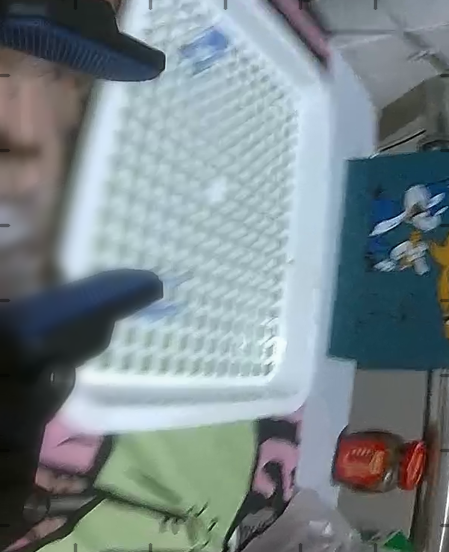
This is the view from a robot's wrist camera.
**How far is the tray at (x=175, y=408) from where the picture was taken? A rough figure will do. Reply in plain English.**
It's roughly 26 cm from the lens.

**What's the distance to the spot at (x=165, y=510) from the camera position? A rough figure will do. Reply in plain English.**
I'd estimate 29 cm.

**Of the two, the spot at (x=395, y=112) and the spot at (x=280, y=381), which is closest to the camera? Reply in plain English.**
The spot at (x=280, y=381) sits closer.

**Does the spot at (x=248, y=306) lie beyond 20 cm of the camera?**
yes

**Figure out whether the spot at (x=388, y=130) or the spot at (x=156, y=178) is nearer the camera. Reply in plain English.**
The spot at (x=156, y=178) is in front.

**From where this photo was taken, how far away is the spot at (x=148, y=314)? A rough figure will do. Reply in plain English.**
Depth: 27 cm.

